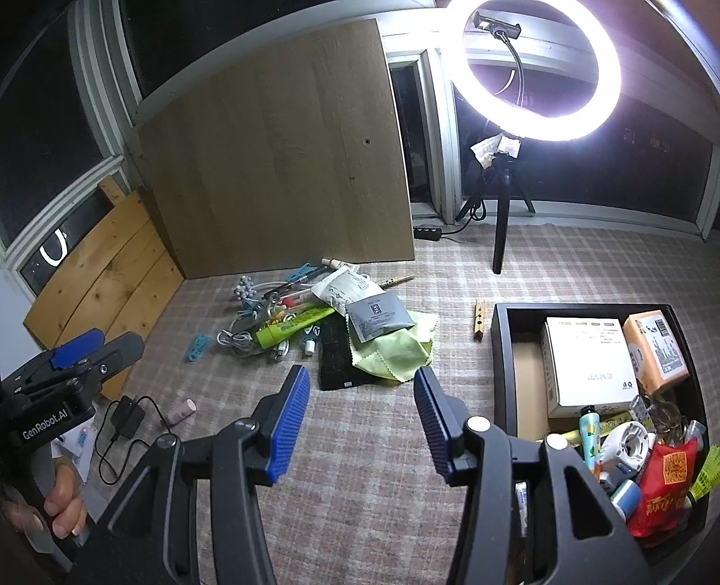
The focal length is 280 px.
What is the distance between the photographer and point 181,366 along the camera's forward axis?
411 millimetres

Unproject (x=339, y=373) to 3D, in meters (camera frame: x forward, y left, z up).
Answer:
(0.340, 0.027, -0.092)

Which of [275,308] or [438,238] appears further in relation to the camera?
[438,238]

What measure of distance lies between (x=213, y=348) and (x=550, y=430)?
0.505 metres

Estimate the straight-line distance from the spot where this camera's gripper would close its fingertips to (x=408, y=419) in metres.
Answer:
0.192

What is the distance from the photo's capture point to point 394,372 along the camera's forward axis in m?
0.321

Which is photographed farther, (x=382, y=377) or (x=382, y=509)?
(x=382, y=377)

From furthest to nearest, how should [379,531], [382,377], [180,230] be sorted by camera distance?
[180,230] > [382,377] > [379,531]

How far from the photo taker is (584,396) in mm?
206

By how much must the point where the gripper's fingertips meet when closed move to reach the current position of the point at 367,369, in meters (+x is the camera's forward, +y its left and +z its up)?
(0.195, -0.007, -0.046)

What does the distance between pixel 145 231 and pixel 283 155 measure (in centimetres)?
41.8

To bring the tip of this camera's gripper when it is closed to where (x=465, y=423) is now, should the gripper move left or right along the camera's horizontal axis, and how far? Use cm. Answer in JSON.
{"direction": "right", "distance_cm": 3.2}

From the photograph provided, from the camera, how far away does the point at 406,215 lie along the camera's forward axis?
1.380 ft

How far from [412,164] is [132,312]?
68.1 cm

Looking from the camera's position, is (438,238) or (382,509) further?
(438,238)

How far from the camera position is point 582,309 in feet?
0.887

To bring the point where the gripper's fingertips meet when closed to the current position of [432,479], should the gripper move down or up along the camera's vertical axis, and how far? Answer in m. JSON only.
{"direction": "down", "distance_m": 0.146}

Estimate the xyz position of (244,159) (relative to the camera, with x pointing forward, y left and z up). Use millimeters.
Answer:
(410, 203, 245)

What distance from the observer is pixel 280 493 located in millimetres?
247

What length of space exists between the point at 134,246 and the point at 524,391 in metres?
0.784

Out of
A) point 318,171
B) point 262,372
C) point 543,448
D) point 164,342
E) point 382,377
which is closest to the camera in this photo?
point 543,448

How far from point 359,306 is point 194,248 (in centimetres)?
43.2

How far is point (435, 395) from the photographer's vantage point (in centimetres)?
9.4

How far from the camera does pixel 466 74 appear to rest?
0.266 m

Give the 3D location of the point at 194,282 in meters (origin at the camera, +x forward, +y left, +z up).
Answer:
(0.589, 0.407, 0.044)

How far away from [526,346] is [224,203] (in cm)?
55.9

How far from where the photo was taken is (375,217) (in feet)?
1.420
